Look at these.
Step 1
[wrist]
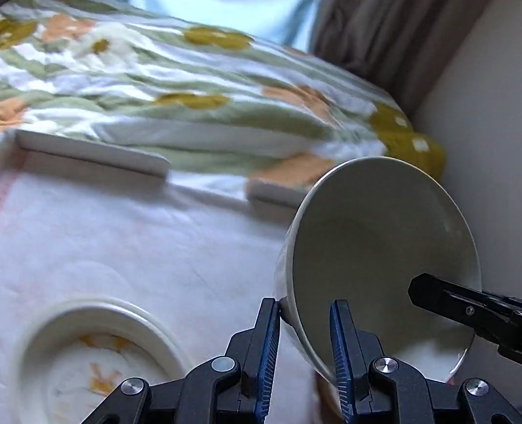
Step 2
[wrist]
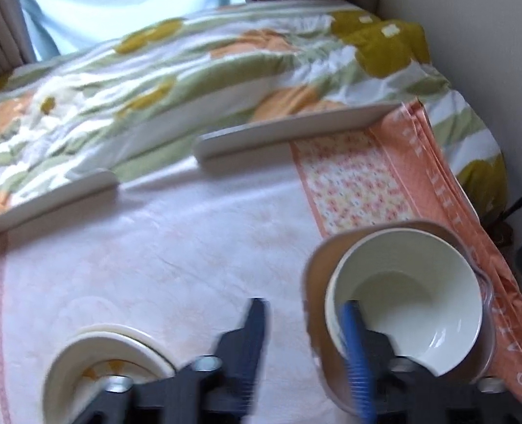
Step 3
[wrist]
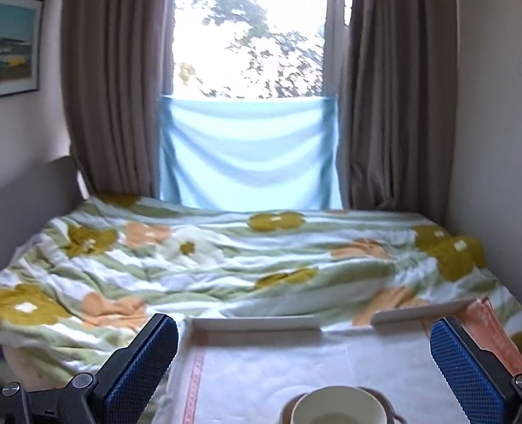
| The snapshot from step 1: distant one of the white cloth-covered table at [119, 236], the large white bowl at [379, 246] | white cloth-covered table |
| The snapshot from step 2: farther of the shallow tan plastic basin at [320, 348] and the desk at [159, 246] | desk |
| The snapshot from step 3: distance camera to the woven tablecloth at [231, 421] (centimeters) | 38 |
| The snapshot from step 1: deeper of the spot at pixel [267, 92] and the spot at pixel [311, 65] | spot at pixel [311, 65] |
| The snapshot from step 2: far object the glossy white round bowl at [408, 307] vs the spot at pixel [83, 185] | spot at pixel [83, 185] |
